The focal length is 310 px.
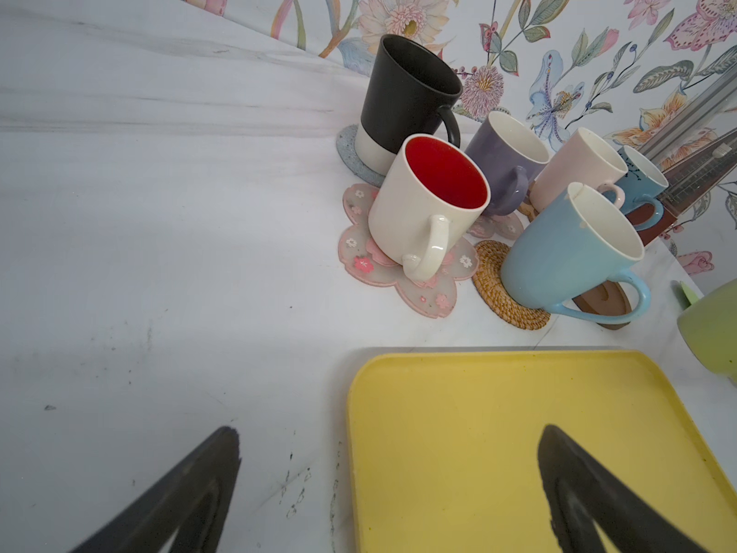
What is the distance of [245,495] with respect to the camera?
166 millimetres

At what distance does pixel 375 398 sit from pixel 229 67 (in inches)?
14.46

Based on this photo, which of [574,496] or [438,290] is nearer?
[574,496]

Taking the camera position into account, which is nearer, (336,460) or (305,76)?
(336,460)

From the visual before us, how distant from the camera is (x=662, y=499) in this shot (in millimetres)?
257

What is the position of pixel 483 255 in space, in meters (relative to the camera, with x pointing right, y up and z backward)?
(0.131, 0.022, -0.340)

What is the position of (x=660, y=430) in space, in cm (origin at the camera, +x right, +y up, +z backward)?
(30.0, -14.7, -30.0)

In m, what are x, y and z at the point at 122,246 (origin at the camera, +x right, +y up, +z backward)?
(-0.156, 0.018, -0.210)

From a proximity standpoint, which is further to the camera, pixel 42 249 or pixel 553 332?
pixel 553 332

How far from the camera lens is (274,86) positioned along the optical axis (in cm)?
36.9

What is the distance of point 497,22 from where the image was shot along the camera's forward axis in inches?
19.23

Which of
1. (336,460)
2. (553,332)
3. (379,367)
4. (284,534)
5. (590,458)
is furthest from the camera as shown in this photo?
(553,332)

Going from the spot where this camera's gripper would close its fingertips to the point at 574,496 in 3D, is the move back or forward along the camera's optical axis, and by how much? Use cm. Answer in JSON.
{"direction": "back", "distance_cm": 1.9}

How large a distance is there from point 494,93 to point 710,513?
0.621 m

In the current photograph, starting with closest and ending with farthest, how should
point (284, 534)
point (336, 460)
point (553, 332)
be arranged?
point (284, 534)
point (336, 460)
point (553, 332)

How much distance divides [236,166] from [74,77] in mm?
139

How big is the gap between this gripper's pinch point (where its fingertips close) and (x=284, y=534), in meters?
0.111

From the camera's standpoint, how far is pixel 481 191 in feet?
0.859

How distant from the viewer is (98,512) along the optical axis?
0.481 ft

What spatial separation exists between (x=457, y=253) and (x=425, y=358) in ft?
0.436

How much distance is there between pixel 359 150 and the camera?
13.41 inches

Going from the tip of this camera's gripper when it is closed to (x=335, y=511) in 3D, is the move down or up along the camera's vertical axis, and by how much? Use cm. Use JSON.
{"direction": "down", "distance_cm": 7.2}

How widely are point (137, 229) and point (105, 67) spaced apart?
17.5 cm

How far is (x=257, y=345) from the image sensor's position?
0.207m

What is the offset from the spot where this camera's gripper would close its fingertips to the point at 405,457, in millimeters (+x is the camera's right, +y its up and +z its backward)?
(18, -59, -105)

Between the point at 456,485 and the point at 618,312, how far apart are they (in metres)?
0.329

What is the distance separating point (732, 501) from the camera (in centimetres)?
27.8
